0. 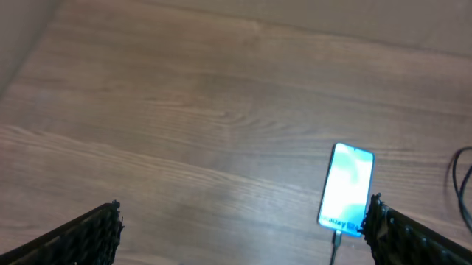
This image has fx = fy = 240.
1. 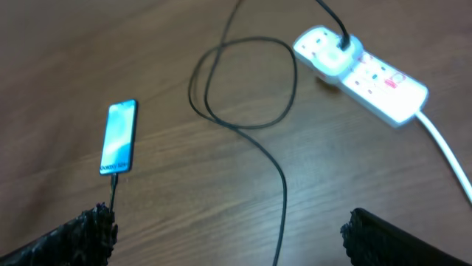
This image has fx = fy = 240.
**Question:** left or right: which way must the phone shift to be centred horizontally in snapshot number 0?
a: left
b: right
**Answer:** a

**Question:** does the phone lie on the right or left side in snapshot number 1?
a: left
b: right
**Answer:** a

